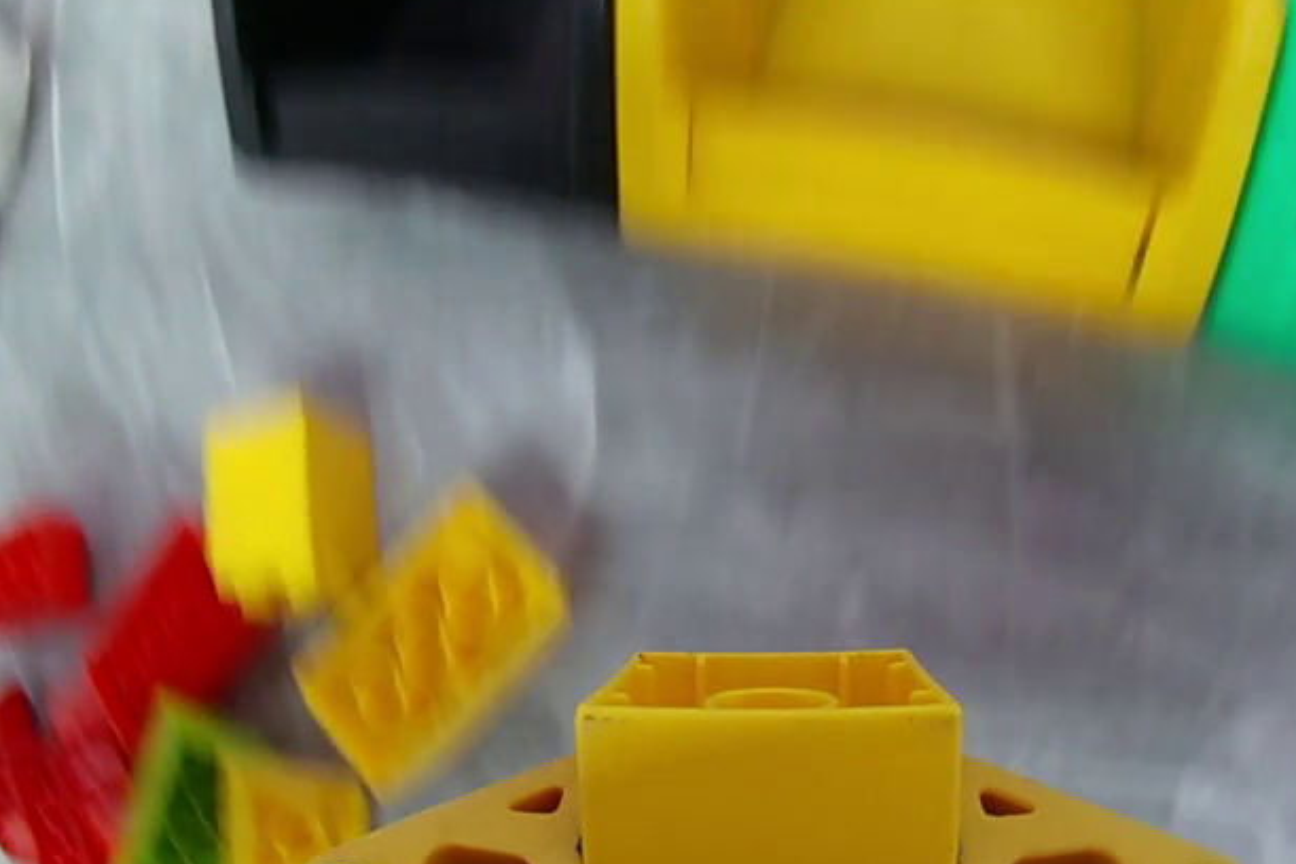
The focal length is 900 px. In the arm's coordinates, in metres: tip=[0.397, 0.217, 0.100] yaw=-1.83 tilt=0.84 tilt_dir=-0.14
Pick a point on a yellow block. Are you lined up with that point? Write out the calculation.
Yellow block: at (771, 807)
Where the gripper would land if lowered vertically: (786, 799)
Offset right in the picture ≈ 0.004 m
Offset up in the picture ≈ 0.005 m
Picture right, in the arm's axes = (cos(yaw), sin(yaw)) = (cos(-1.83), sin(-1.83)) = (-0.256, -0.967)
Picture up, in the arm's axes = (-sin(yaw), cos(yaw)) = (0.967, -0.256)
Move = offset right × picture right + offset up × picture up = 0.004 × (-0.256, -0.967) + 0.005 × (0.967, -0.256) = (0.004, -0.005) m
Target = tip + move = (0.397, 0.217) + (0.004, -0.005) = (0.401, 0.212) m
Distance to move = √(0.004² + (-0.005)²) = 0.006 m
Lined up (within 0.02 m)? 0.006 < 0.02, so yes
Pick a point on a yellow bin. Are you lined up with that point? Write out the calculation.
Yellow bin: at (892, 204)
Where the gripper would land if lowered vertically: (786, 799)
Offset right in the picture ≈ 0.016 m
Offset up in the picture ≈ 0.099 m
Picture right, in the arm's axes = (cos(yaw), sin(yaw)) = (cos(-1.83), sin(-1.83)) = (-0.256, -0.967)
Picture up, in the arm's axes = (-sin(yaw), cos(yaw)) = (0.967, -0.256)
Move = offset right × picture right + offset up × picture up = 0.016 × (-0.256, -0.967) + 0.099 × (0.967, -0.256) = (0.092, -0.041) m
Target = tip + move = (0.397, 0.217) + (0.092, -0.041) = (0.489, 0.176) m
Distance to move = √(0.092² + (-0.041)²) = 0.101 m
Lined up (within 0.02 m)? 0.101 ≥ 0.02, so no
